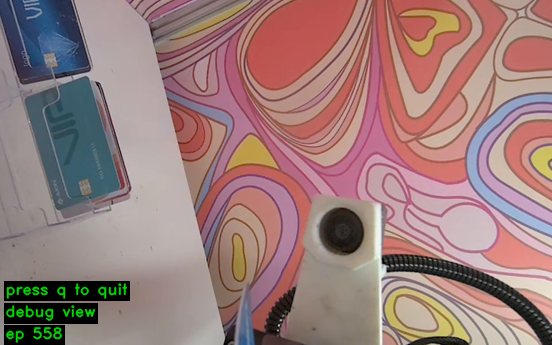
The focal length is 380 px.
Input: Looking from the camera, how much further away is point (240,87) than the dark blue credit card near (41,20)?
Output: 554 millimeters
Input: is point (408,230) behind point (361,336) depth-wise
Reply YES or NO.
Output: YES
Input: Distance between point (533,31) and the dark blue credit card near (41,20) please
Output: 801 millimeters
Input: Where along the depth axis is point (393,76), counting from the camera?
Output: 792 millimeters
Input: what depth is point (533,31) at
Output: 759 millimeters
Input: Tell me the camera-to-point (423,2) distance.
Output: 803 millimeters
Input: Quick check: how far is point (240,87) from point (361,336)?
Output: 715 millimeters
